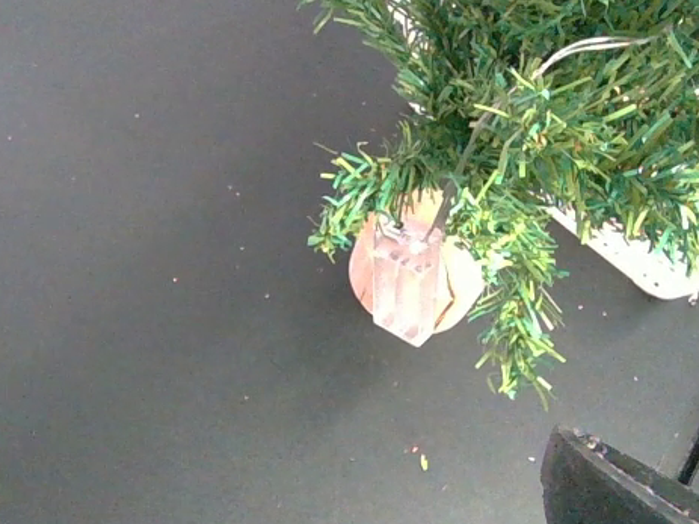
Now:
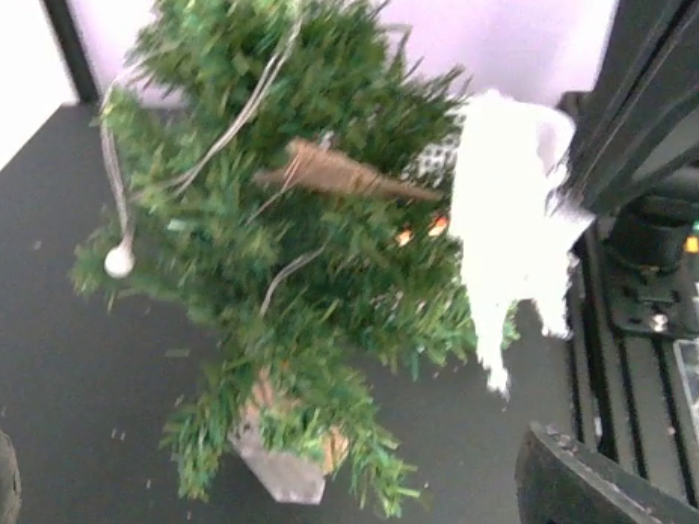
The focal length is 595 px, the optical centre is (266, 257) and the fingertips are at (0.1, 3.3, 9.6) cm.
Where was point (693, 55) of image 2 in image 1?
out of view
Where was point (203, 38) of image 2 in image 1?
out of view
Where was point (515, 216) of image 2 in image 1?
out of view
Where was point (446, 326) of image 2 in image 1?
out of view
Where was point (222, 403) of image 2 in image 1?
[401, 176]
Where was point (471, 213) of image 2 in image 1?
out of view
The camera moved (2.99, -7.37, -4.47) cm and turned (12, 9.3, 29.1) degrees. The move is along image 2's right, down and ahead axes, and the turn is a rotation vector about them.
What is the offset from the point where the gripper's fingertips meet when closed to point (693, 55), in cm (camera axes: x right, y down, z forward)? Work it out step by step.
In image 1: out of view, so can't triangulate
Depth ≈ 13.5 cm
Right of the camera ≈ 9.9 cm
Down from the camera ≈ -4.7 cm
Offset = (right, down, depth) - fingertips = (9.9, -4.7, 13.5) - (0.1, 3.3, 9.6) = (9.8, -8.0, 3.9) cm
Between the fingers? no
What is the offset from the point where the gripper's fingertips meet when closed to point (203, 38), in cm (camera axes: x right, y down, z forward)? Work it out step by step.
In image 1: out of view, so can't triangulate
Depth ≈ 22.8 cm
Right of the camera = (x - centre x) · depth / focal length = (203 - 266) · 22.8 / 595 = -2.4 cm
Down from the camera = (y - centre y) · depth / focal length = (38 - 257) · 22.8 / 595 = -8.4 cm
Offset = (right, down, depth) - fingertips = (-2.4, -8.4, 22.8) - (0.1, 3.3, 9.6) = (-2.5, -11.7, 13.2) cm
Between the fingers? no
